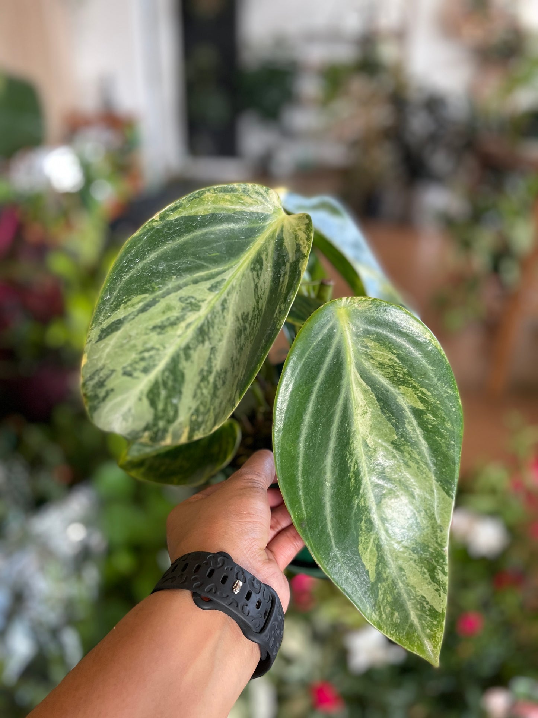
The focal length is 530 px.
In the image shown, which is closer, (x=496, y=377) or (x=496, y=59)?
(x=496, y=377)

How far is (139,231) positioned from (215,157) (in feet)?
19.1

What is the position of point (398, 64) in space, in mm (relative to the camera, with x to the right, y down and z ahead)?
(999, -2268, 4086)

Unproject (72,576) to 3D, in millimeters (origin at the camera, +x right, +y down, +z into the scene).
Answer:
(-357, 394, 959)

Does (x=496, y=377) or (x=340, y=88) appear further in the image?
(x=340, y=88)

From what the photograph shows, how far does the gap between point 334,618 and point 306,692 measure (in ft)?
0.53

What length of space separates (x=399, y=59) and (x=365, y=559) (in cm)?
532

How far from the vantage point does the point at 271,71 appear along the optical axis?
5.13 meters

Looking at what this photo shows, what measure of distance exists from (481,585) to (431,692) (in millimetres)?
243

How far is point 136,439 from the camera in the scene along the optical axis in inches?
11.2

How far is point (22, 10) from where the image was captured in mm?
2672

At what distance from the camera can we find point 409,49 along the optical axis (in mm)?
4828

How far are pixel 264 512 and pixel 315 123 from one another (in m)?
5.63

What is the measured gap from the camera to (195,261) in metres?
0.33

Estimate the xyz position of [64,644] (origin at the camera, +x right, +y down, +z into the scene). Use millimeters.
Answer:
(-346, 481, 896)

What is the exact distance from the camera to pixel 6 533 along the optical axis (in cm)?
104

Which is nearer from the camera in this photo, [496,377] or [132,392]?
[132,392]

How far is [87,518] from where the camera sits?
106cm

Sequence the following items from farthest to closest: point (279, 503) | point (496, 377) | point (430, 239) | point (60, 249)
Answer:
point (430, 239) → point (496, 377) → point (60, 249) → point (279, 503)

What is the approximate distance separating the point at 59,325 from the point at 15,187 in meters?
0.48

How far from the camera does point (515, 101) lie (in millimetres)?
3957

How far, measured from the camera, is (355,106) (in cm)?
433

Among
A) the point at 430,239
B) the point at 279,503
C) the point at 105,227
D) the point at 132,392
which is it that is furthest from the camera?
the point at 430,239
